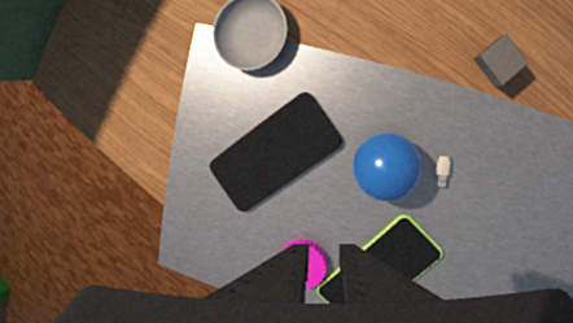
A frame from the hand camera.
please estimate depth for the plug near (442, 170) approximately 37.6 centimeters
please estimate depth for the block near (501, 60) approximately 32.0 centimeters
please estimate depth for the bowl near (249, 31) approximately 40.9 centimeters
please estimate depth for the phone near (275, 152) approximately 42.0 centimeters
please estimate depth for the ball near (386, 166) approximately 33.5 centimeters
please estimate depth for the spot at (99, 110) approximately 48.3 centimeters
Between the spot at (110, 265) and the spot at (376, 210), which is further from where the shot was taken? the spot at (110, 265)
